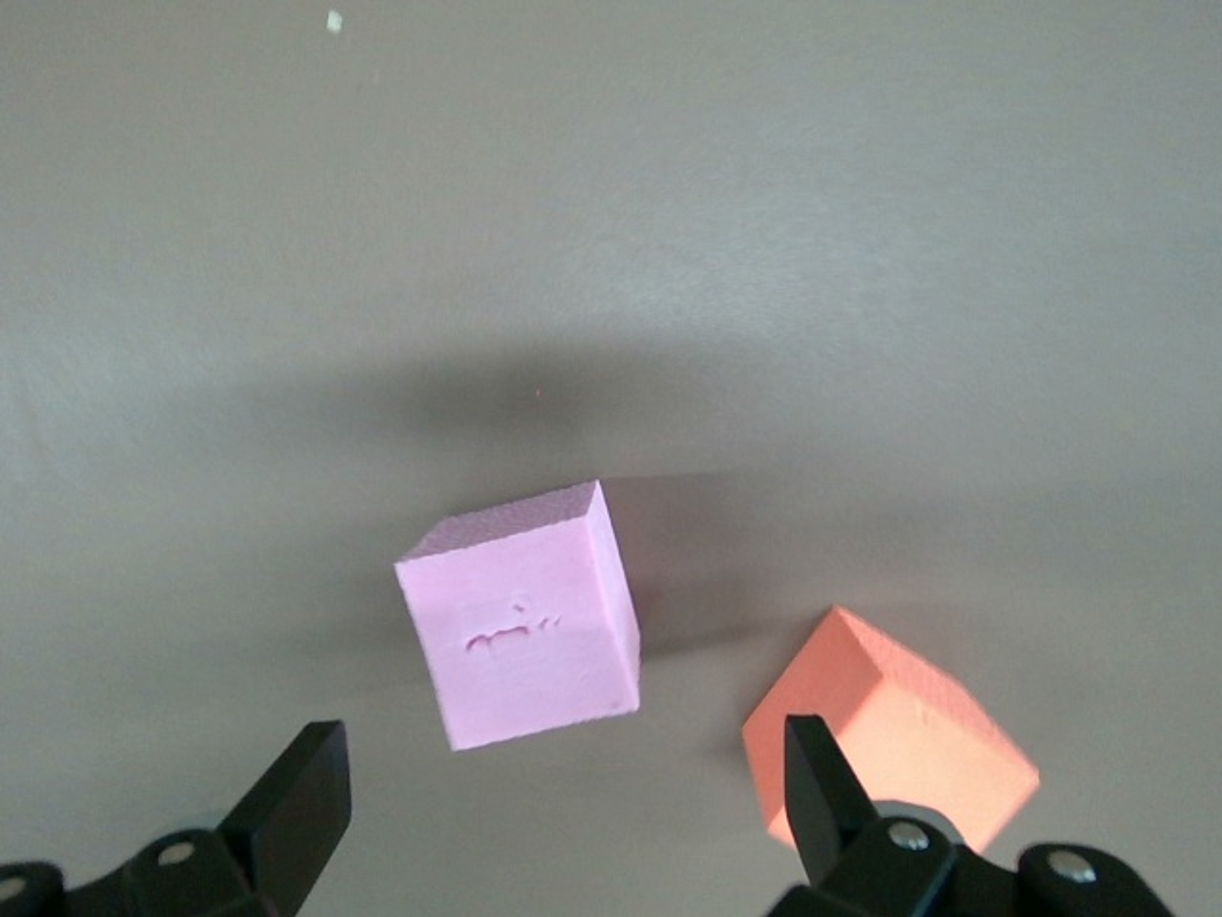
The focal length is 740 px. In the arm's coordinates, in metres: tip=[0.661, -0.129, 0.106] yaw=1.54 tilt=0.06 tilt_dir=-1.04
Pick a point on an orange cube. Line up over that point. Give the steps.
Orange cube: pixel (919, 740)
Where the gripper would land: (587, 634)
Error right in the picture ≈ 0.098 m
Error up in the picture ≈ -0.033 m
Picture right, in the arm's axes = (cos(yaw), sin(yaw)) = (cos(1.54), sin(1.54)) = (0.031, 1.000)
Picture up, in the arm's axes = (-sin(yaw), cos(yaw)) = (-1.000, 0.031)
Move = error right * picture right + error up * picture up = 0.098 * (0.031, 1.000) + (-0.033) * (-1.000, 0.031) = (0.036, 0.097) m
New position = tip + move = (0.661, -0.129) + (0.036, 0.097) = (0.697, -0.032) m
Distance to move = sqrt(0.036^2 + 0.097^2) = 0.103 m
Already lined up (within 0.02 m)? 0.103 >= 0.02, so no
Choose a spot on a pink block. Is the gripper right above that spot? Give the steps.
Pink block: pixel (516, 587)
Where the gripper would land: (587, 634)
Error right in the picture ≈ -0.021 m
Error up in the picture ≈ 0.014 m
Picture right, in the arm's axes = (cos(yaw), sin(yaw)) = (cos(1.54), sin(1.54)) = (0.031, 1.000)
Picture up, in the arm's axes = (-sin(yaw), cos(yaw)) = (-1.000, 0.031)
Move = error right * picture right + error up * picture up = -0.021 * (0.031, 1.000) + 0.014 * (-1.000, 0.031) = (-0.015, -0.021) m
New position = tip + move = (0.661, -0.129) + (-0.015, -0.021) = (0.646, -0.150) m
Distance to move = sqrt((-0.015)^2 + (-0.021)^2) = 0.026 m
Lined up (within 0.02 m)? 0.026 >= 0.02, so no
